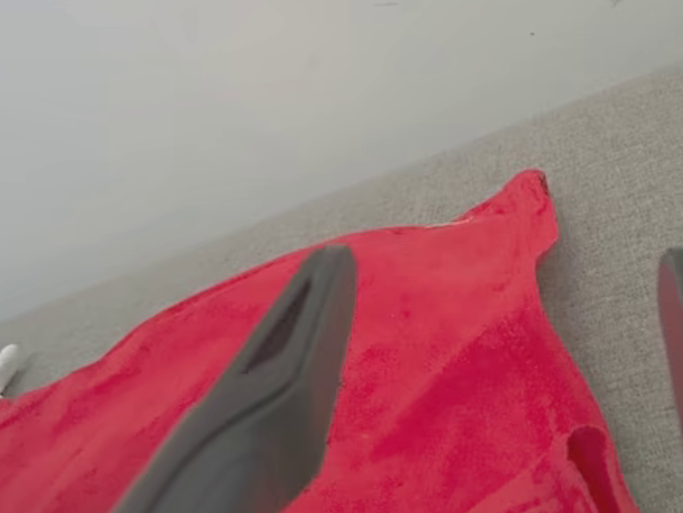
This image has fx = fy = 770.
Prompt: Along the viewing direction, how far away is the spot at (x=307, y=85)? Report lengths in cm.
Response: 60.1 centimetres

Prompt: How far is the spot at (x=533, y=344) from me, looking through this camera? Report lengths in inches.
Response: 9.7 inches

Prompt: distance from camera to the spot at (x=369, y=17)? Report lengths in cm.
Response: 55.6 centimetres

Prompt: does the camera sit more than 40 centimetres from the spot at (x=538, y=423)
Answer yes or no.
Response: no

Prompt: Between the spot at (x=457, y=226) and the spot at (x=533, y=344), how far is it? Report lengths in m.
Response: 0.076 metres

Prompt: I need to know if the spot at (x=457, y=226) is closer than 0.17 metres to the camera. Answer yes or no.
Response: no

